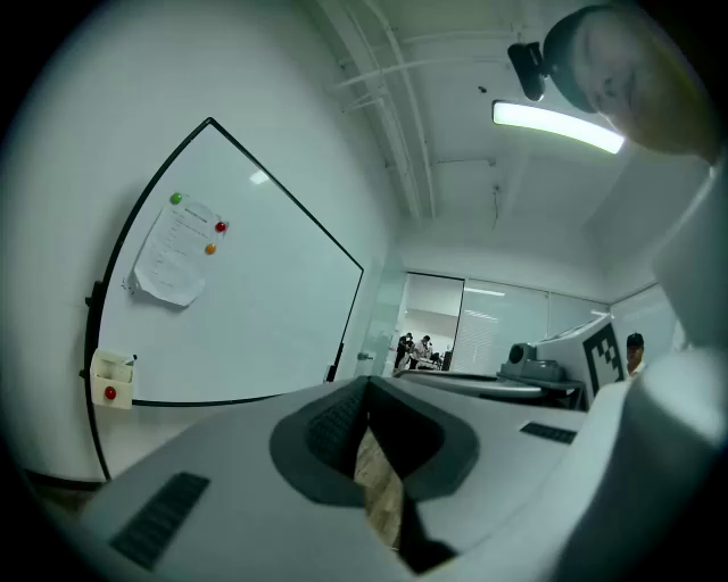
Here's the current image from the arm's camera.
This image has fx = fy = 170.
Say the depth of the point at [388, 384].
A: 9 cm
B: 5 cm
A
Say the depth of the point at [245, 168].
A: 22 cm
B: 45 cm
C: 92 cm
B
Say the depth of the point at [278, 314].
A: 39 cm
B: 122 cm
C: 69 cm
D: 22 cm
C
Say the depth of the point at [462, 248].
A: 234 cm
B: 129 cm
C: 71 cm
A
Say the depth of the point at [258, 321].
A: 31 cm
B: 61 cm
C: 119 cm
B
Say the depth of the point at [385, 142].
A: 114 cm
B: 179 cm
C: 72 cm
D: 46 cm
B
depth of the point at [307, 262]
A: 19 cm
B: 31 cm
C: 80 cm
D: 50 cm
C
